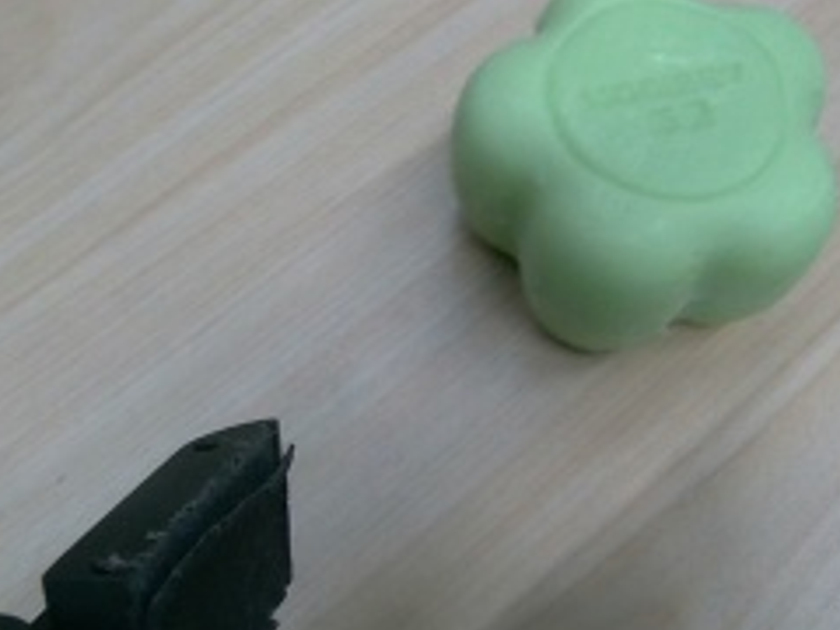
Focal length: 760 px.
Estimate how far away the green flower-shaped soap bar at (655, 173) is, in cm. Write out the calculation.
Physical size ≈ 5.9 cm
Edge pixels: (456, 173), (831, 173)
Size in the image = 831 - 456 = 375 px
Depth = focal length * physical size / size in the image = 760 * 5.9 / 375 = 12.0 cm
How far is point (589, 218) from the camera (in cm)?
11.3
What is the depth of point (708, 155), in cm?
11.6
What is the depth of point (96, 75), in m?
0.156
